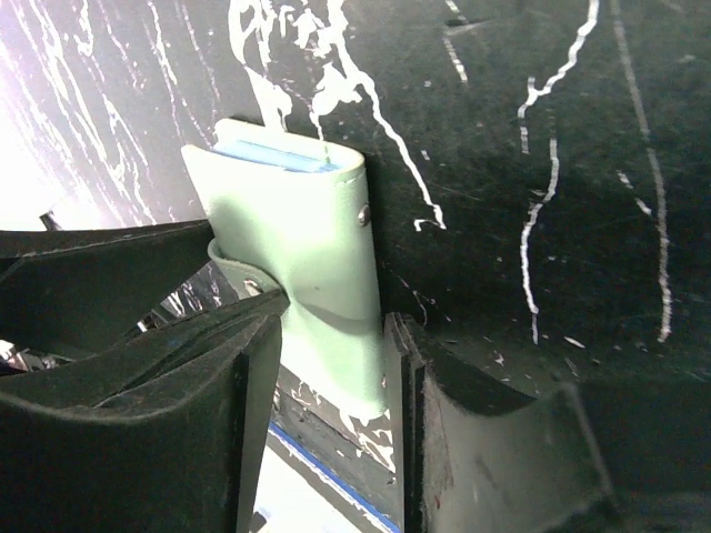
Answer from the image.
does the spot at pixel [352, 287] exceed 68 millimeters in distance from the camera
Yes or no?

yes

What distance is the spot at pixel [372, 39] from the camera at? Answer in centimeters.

10.2

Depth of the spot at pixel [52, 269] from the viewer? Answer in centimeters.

13.8

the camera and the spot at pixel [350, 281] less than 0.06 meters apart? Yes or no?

no

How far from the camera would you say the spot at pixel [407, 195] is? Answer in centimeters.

12.0

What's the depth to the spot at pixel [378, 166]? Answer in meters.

0.121

